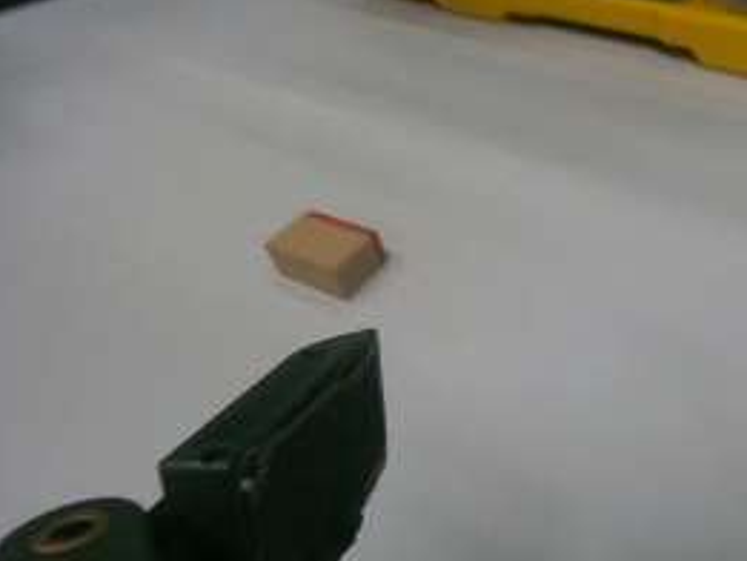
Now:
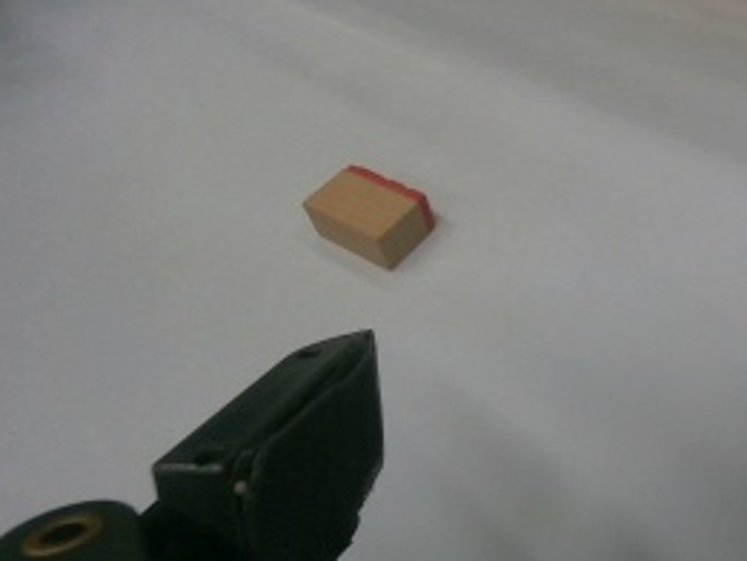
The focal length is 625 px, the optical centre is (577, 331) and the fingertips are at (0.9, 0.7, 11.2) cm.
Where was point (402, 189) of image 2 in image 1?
[356, 228]
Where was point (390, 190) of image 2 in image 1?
[345, 229]
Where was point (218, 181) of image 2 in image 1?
[184, 232]
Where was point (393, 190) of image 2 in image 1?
[348, 229]
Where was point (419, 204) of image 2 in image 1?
[371, 240]
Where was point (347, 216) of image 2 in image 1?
[306, 252]
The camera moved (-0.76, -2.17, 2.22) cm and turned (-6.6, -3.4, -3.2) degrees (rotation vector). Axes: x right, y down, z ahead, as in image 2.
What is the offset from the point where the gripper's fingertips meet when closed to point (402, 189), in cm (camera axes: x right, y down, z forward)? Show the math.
In image 1: (356, 228)
Lens distortion: small
With the camera's turn undone = (356, 228) rotated by (6.6, 3.4, 3.2) degrees = (400, 144)
Shift in y = 144 - 189 = -45 px
Pixels from centre = 144 - 331 = -187 px
Depth = (focal length · move down - pixels from centre · move ahead) / shift = (625 · (-2.17) - (-187) · 2.22) / (-45) = (-1356.25 - (-415.14)) / (-45) = -941.11 / (-45) = 20.9 cm
Right of the camera = (x - centre x) · depth / focal length = (402 - 577) · 20.9 / 625 = -5.9 cm
Down from the camera = (y - centre y) · depth / focal length = (189 - 331) · 20.9 / 625 = -4.7 cm
From the fingertips = (right, down, depth) - fingertips = (-5.9, -4.7, 20.9) - (0.9, 0.7, 11.2) = (-6.8, -5.4, 9.7) cm
Would closing now pinch that exact spot? no
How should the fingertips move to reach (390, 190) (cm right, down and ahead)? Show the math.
In image 1: (345, 229)
Lens distortion: small
With the camera's turn undone = (345, 229) rotated by (6.6, 3.4, 3.2) degrees = (389, 144)
Shift in y = 144 - 190 = -46 px
Pixels from centre = 144 - 331 = -187 px
Depth = (focal length · move down - pixels from centre · move ahead) / shift = (625 · (-2.17) - (-187) · 2.22) / (-46) = (-1356.25 - (-415.14)) / (-46) = -941.11 / (-46) = 20.5 cm
Right of the camera = (x - centre x) · depth / focal length = (390 - 577) · 20.5 / 625 = -6.1 cm
Down from the camera = (y - centre y) · depth / focal length = (190 - 331) · 20.5 / 625 = -4.6 cm
From the fingertips = (right, down, depth) - fingertips = (-6.1, -4.6, 20.5) - (0.9, 0.7, 11.2) = (-7.0, -5.3, 9.3) cm
Would closing now pinch that exact spot? no
